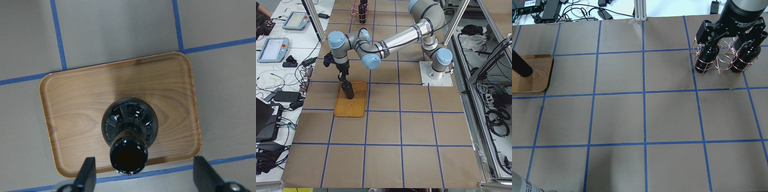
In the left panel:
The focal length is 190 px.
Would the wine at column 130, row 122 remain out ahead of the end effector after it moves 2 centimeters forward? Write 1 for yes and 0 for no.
1
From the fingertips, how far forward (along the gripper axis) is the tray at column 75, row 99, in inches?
9.0 inches
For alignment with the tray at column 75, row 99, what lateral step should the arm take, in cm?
12.3 centimeters to the left
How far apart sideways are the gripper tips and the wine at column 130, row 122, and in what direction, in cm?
1.1 centimeters to the left
